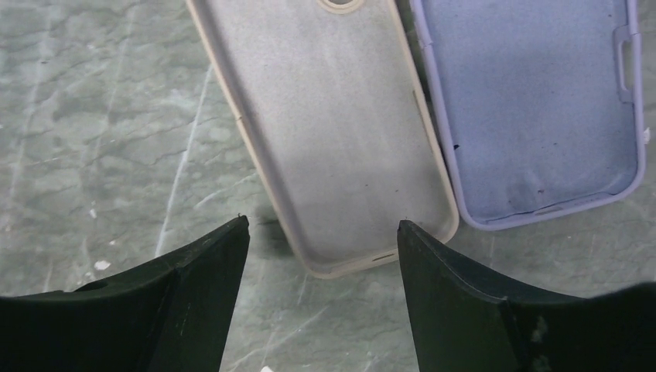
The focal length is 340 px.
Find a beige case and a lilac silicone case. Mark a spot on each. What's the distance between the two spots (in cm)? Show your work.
Beige case: pixel (310, 57), depth ≈ 14.1 cm
Lilac silicone case: pixel (538, 108), depth ≈ 13.8 cm
Difference across the image ≈ 9.8 cm
Depth difference = 14.1 - 13.8 = 0.3 cm
Straight-line distance = sqrt(difference across the image^2 + depth difference^2) = sqrt(9.8^2 + 0.3^2) = 9.8 cm
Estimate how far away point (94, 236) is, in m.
0.171
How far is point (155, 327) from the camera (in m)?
0.074
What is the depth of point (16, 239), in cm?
17.5
